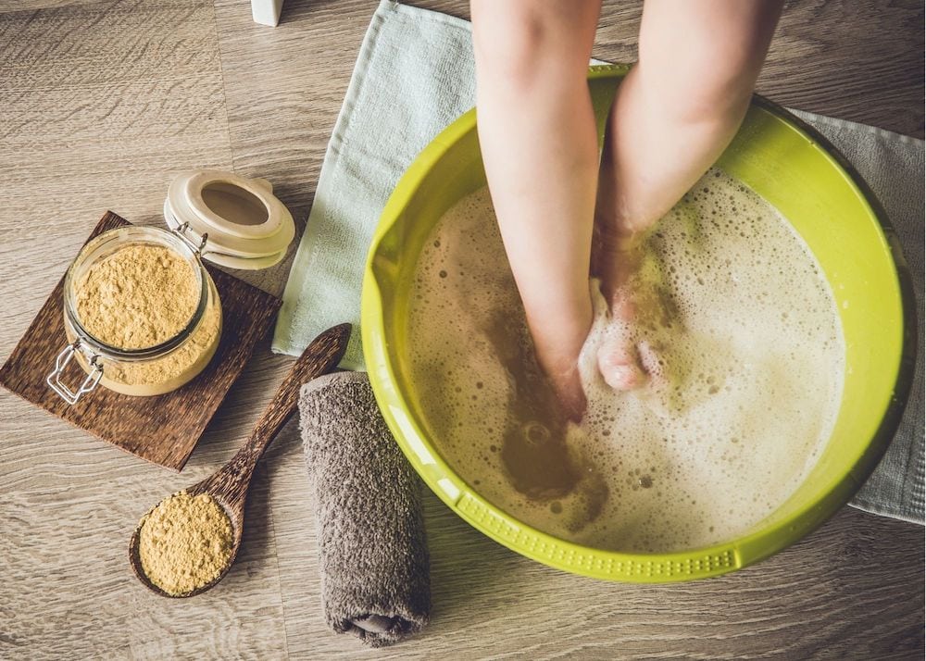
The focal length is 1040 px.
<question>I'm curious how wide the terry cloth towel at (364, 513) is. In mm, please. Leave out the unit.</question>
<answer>73</answer>
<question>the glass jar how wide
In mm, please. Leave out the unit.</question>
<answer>117</answer>
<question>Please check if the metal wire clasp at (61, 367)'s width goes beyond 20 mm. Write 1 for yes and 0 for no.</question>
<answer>1</answer>
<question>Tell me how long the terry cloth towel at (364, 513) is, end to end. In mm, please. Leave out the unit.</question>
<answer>191</answer>
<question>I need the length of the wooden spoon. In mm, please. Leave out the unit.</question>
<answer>240</answer>
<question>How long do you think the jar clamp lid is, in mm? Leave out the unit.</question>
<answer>97</answer>
